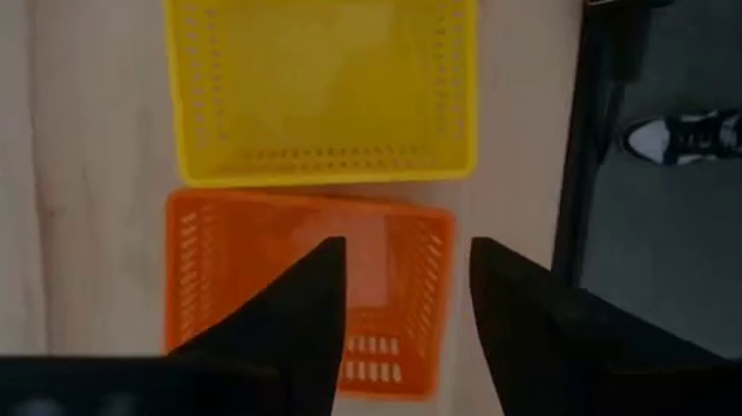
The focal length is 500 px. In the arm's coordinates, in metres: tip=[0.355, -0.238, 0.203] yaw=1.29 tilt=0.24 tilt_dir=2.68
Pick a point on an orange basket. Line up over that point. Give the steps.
Orange basket: at (239, 233)
Going straight down, the gripper lands at: (378, 181)
Offset right in the image ≈ -0.084 m
Offset up in the image ≈ -0.040 m
Image right, in the arm's axes = (cos(yaw), sin(yaw)) = (cos(1.29), sin(1.29)) = (0.277, 0.961)
Image up, in the arm's axes = (-sin(yaw), cos(yaw)) = (-0.961, 0.277)
Move = offset right × image right + offset up × image up = -0.084 × (0.277, 0.961) + (-0.040) × (-0.961, 0.277) = (0.015, -0.092) m
Target = tip + move = (0.355, -0.238) + (0.015, -0.092) = (0.370, -0.330) m
Length of the move = √(0.015² + (-0.092)²) = 0.093 m
Lined up before the move (within 0.02 m)? 0.093 ≥ 0.02, so no
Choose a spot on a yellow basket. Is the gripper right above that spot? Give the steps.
Yellow basket: at (323, 37)
Going straight down, the gripper lands at: (378, 181)
Offset right in the image ≈ -0.029 m
Offset up in the image ≈ 0.080 m
Image right, in the arm's axes = (cos(yaw), sin(yaw)) = (cos(1.29), sin(1.29)) = (0.277, 0.961)
Image up, in the arm's axes = (-sin(yaw), cos(yaw)) = (-0.961, 0.277)
Move = offset right × image right + offset up × image up = -0.029 × (0.277, 0.961) + 0.080 × (-0.961, 0.277) = (-0.085, -0.006) m
Target = tip + move = (0.355, -0.238) + (-0.085, -0.006) = (0.270, -0.244) m
Length of the move = √((-0.085)² + (-0.006)²) = 0.085 m
Lined up (within 0.02 m)? 0.085 ≥ 0.02, so no
